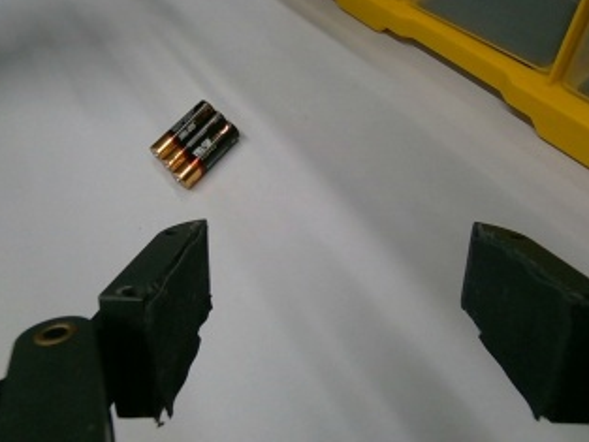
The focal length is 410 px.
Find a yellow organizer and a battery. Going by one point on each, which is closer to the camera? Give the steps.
Yellow organizer: at (584, 53), depth ≈ 19.7 cm
Battery: at (168, 145), depth ≈ 25.9 cm
Comparison: 19.7 < 25.9
Closer to the camera: yellow organizer
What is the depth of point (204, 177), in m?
0.258
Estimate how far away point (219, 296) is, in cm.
21.3
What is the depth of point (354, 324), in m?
0.193
